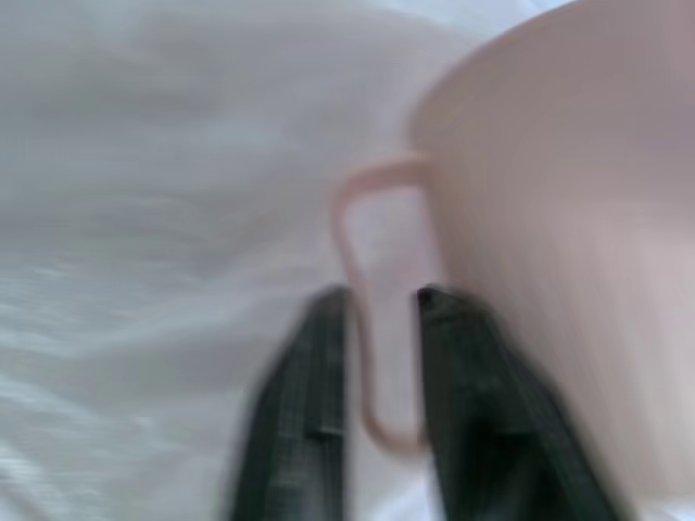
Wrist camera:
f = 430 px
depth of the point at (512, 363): 2.6 inches
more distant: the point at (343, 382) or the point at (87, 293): the point at (87, 293)
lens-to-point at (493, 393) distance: 2.5 inches
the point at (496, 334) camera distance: 2.8 inches
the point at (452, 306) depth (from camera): 3.2 inches
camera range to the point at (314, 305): 3.4 inches
